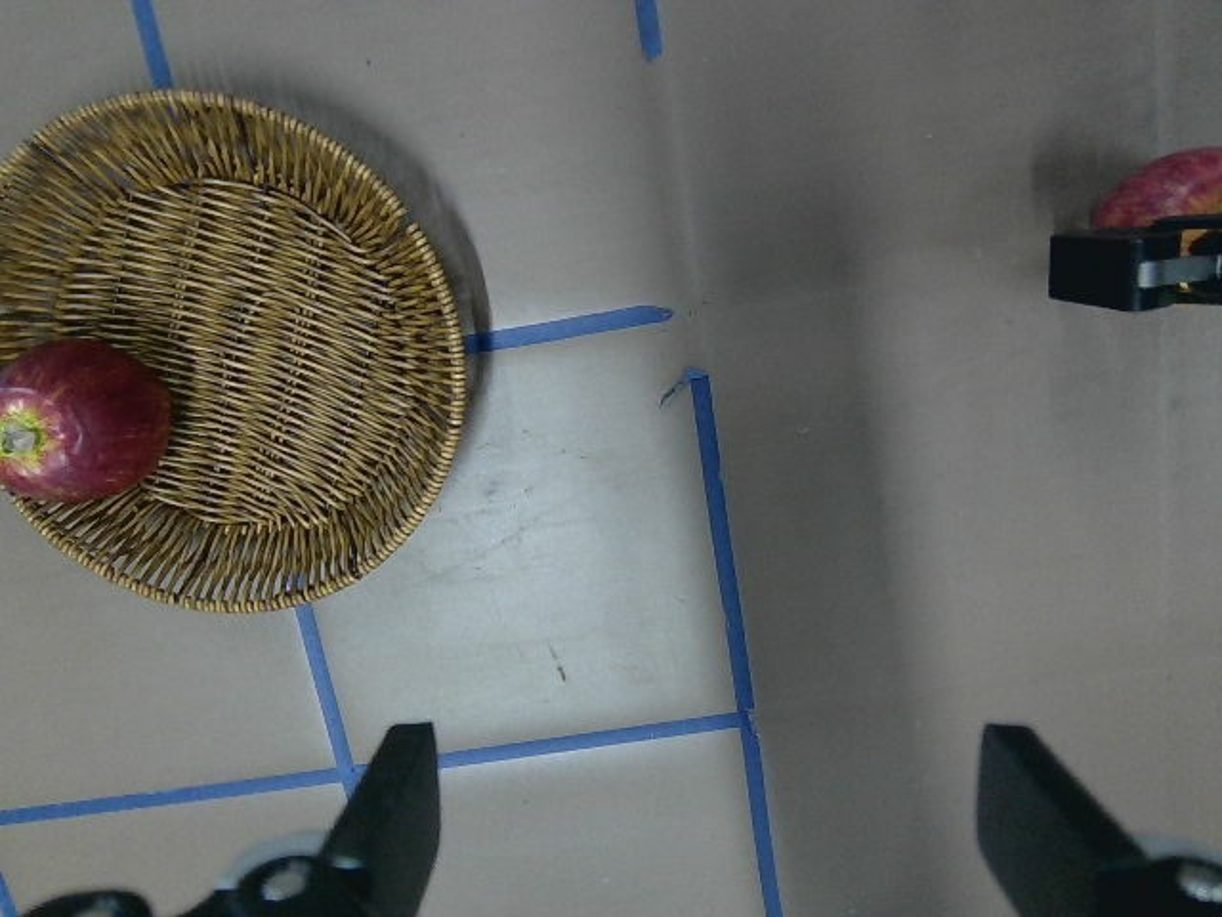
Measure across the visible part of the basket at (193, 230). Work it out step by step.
Real size ≈ 25.1 cm
Edge pixels: (232, 100), (232, 610)
Apparent size = 610 - 100 = 510 px
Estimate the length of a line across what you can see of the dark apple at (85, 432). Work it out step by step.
Real size ≈ 7.8 cm
Edge pixels: (85, 339), (85, 499)
Apparent size = 499 - 339 = 160 px
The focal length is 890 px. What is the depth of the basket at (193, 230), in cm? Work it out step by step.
Depth = focal length * real size / apparent size = 890 * 25.1 / 510 = 43.8 cm
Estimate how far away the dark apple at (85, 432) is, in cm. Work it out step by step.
Depth = focal length * real size / apparent size = 890 * 7.8 / 160 = 43.4 cm
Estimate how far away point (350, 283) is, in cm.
45.5
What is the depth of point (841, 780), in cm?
53.6
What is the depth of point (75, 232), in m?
0.445
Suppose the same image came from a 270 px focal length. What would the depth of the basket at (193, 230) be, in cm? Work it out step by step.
Depth = focal length * real size / apparent size = 270 * 25.1 / 510 = 13.3 cm
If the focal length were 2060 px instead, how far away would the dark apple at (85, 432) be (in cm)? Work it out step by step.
Depth = focal length * real size / apparent size = 2060 * 7.8 / 160 = 100.4 cm
